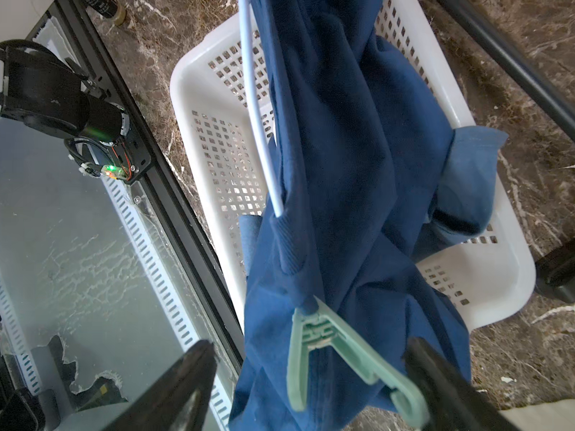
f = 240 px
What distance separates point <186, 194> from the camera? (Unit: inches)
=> about 16.4 inches
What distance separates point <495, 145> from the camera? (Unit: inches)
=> about 6.4 inches
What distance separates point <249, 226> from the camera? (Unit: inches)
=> about 9.7 inches
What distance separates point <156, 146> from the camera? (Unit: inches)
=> about 17.3 inches
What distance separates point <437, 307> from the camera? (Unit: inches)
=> about 7.1 inches
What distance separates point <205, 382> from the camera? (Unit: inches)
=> about 3.6 inches
